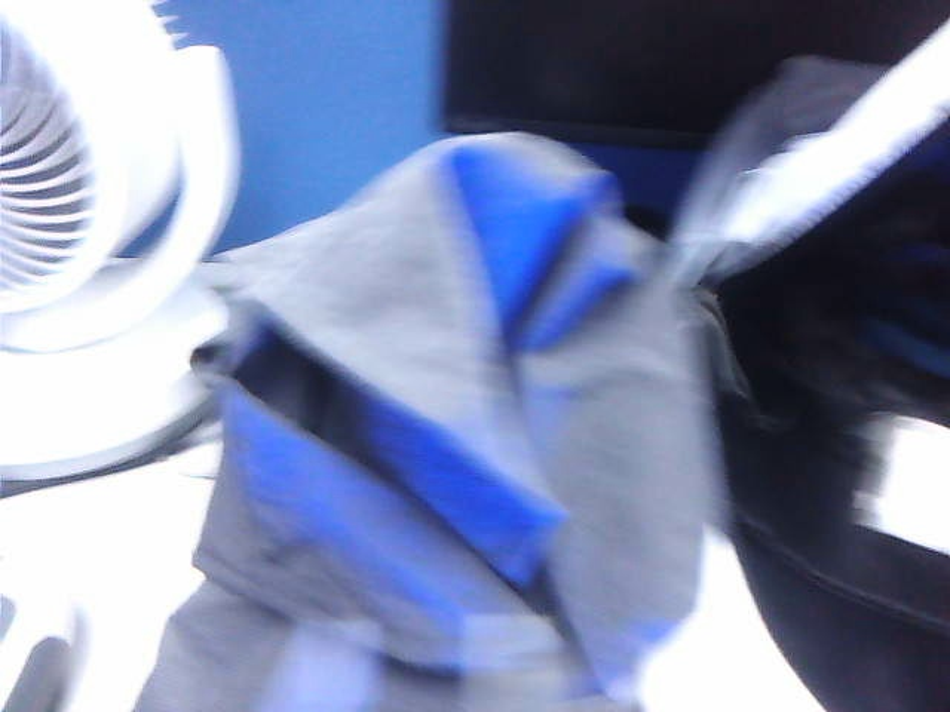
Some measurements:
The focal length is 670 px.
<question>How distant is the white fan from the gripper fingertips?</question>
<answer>~33.3 cm</answer>
